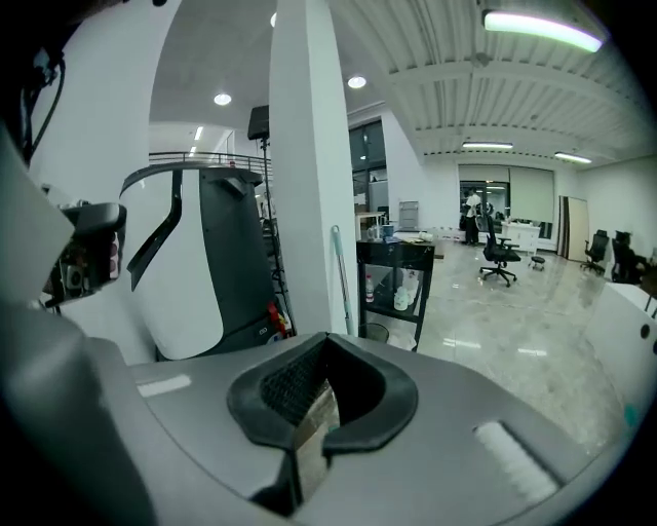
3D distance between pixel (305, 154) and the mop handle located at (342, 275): 1.3ft
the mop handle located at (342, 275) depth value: 1.7ft
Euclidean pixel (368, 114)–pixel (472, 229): 18.1ft
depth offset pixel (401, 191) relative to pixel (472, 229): 4.3ft
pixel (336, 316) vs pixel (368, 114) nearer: pixel (336, 316)
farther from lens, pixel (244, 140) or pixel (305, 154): pixel (244, 140)
